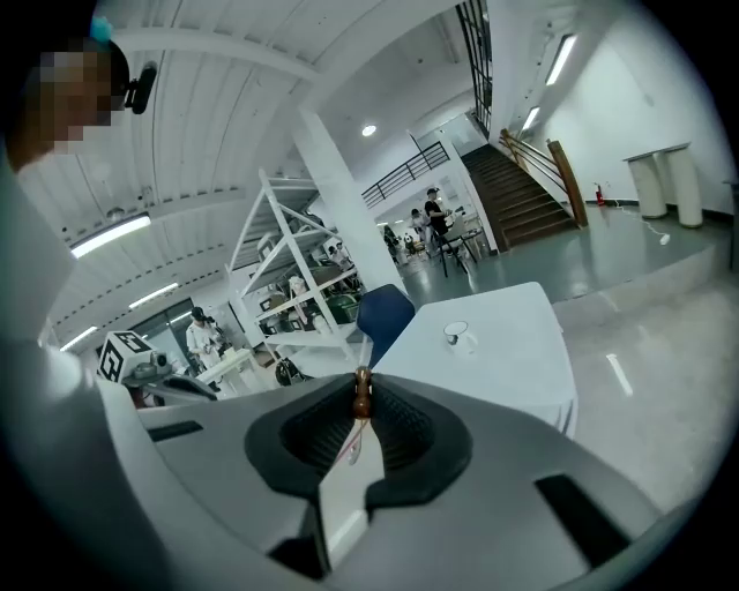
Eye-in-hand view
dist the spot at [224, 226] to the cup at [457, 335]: 4.08 meters.
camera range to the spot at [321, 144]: 1.23 meters.
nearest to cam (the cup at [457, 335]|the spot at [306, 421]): The spot at [306, 421].
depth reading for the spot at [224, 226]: 2.74 meters.
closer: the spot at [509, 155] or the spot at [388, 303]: The spot at [388, 303].
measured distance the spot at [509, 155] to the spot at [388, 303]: 5.41 meters.
